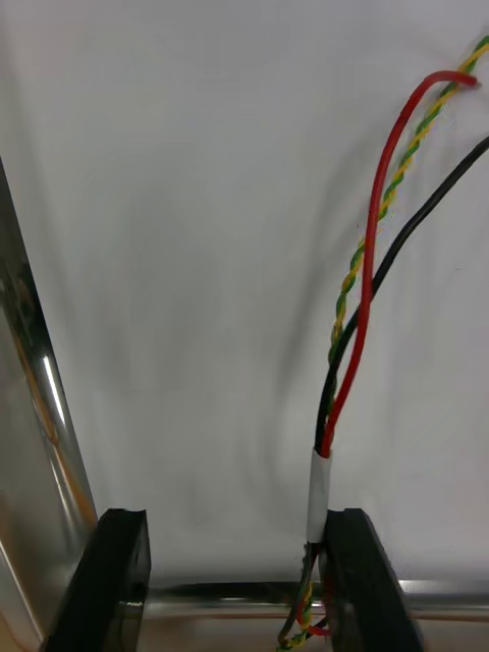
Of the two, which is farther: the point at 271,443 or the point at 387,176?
the point at 271,443

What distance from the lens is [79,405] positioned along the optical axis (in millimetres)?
129

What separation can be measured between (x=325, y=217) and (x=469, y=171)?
1.39 inches

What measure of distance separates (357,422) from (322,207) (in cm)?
6.8

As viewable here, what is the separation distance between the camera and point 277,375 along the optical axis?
4.78 inches

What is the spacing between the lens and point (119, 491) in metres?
0.14

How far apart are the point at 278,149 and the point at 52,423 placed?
10.5 centimetres

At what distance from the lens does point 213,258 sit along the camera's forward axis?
0.11 m

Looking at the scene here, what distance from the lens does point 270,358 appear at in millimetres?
119

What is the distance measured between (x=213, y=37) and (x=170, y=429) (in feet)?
0.35

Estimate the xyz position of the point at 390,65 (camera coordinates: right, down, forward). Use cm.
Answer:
(3.4, -5.7, 8.7)

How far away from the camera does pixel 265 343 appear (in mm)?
117

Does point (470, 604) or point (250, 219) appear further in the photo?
point (470, 604)

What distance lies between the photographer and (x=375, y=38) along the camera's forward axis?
85mm

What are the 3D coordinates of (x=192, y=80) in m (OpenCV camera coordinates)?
(-0.010, -0.055, 0.090)

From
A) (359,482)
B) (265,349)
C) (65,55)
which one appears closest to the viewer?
(65,55)

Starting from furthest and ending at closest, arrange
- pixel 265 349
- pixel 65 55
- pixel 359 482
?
pixel 359 482 > pixel 265 349 > pixel 65 55

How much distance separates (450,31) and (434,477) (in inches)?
5.03

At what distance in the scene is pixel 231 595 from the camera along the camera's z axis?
16.2cm

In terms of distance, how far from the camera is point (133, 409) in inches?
5.05

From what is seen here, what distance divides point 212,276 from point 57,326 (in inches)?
1.89

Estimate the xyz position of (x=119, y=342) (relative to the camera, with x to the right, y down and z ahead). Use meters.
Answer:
(-0.034, 0.005, 0.118)
